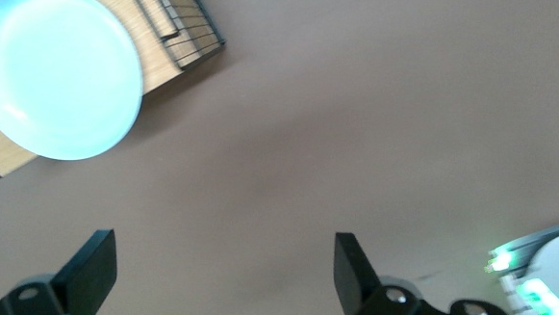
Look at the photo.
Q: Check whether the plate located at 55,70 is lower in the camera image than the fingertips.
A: no
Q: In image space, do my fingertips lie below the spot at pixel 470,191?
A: yes
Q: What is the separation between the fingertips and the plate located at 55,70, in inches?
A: 13.0
